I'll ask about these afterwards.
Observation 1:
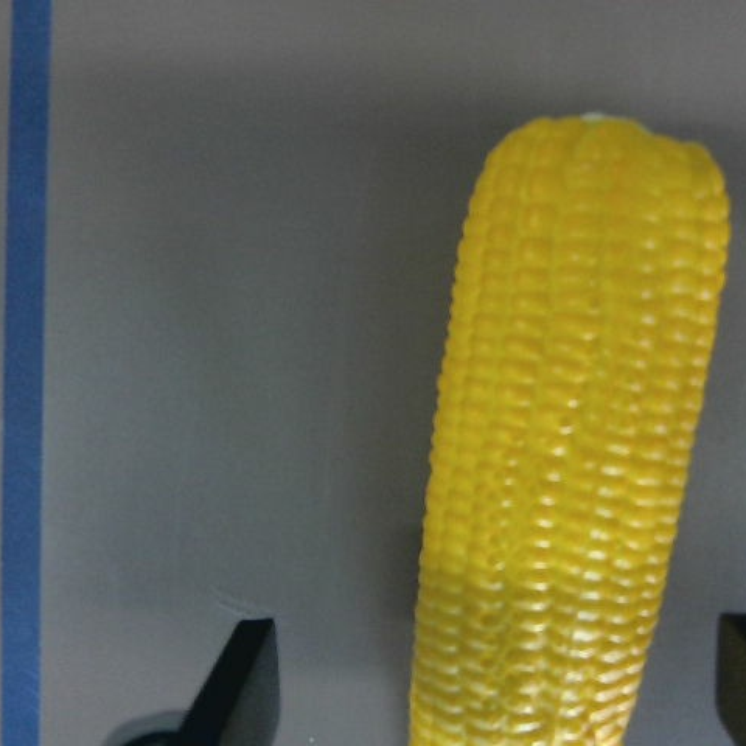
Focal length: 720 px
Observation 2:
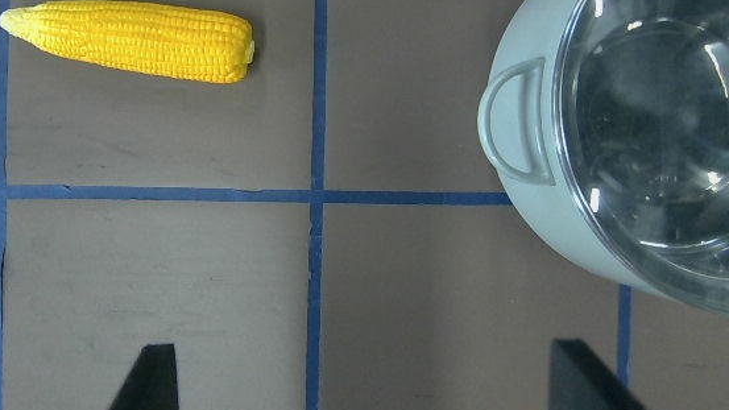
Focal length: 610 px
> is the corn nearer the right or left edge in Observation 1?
right
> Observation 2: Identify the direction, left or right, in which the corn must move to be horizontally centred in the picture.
right
